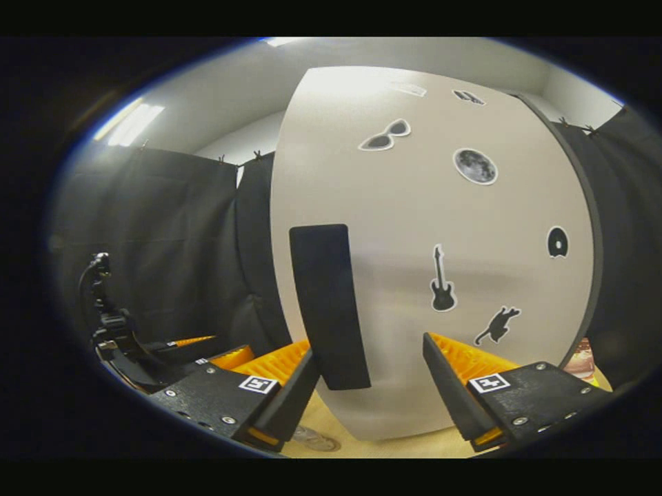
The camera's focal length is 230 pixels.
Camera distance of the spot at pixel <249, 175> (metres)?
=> 1.182 m.
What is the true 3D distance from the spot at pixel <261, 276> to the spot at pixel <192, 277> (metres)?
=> 0.368 m.
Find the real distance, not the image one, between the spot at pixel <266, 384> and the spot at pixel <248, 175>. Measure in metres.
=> 1.329 m.
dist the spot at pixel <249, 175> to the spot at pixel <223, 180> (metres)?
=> 0.163 m.
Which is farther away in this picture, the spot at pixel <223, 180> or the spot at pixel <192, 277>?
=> The spot at pixel <223, 180>.
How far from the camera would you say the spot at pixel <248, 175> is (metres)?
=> 1.184 m.
